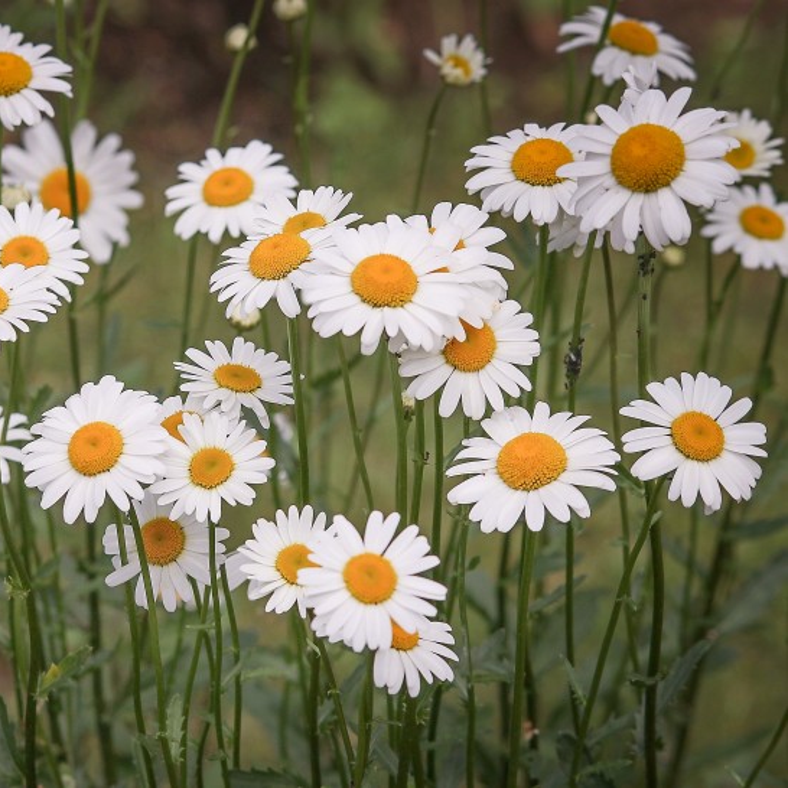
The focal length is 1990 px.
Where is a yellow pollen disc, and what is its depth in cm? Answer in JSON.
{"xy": [648, 158], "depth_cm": 53.3}
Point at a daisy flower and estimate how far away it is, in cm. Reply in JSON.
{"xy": [531, 468], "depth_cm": 51.9}
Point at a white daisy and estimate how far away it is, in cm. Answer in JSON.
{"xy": [650, 168], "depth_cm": 53.3}
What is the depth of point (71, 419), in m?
0.543
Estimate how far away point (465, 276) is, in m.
0.521
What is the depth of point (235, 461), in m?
0.546
